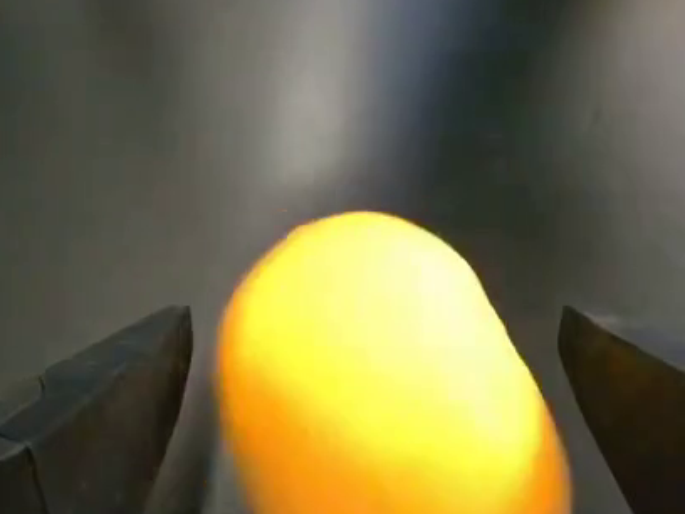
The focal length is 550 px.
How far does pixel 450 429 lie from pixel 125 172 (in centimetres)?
11.9

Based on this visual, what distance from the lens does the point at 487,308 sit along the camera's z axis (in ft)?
0.322

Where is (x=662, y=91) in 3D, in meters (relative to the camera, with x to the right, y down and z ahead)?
(0.105, -0.054, 0.178)

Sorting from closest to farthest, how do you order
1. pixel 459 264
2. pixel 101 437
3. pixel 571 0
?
1. pixel 101 437
2. pixel 459 264
3. pixel 571 0

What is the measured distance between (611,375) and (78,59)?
17.5cm

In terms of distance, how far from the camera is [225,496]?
0.119 m

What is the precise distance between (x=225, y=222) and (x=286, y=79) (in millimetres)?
55

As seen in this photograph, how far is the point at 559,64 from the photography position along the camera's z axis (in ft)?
0.595

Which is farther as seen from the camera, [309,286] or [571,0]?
[571,0]

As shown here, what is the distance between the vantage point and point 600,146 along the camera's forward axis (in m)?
0.166

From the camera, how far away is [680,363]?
0.261 ft

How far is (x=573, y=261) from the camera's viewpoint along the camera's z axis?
14.8 centimetres

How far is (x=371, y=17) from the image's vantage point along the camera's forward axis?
0.188 meters

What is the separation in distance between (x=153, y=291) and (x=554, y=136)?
0.410ft

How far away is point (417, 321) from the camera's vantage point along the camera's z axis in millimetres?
87

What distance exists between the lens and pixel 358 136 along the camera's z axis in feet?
0.539

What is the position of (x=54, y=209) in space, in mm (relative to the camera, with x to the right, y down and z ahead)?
(-79, -13, 149)

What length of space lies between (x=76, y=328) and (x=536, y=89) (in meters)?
0.152

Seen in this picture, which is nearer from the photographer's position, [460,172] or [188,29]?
[460,172]

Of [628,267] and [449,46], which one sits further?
[449,46]

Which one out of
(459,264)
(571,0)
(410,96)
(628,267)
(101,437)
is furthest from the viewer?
(571,0)

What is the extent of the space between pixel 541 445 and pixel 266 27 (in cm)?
15.7

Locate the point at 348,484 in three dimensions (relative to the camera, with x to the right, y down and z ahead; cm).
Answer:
(0.1, 3.2, 7.8)
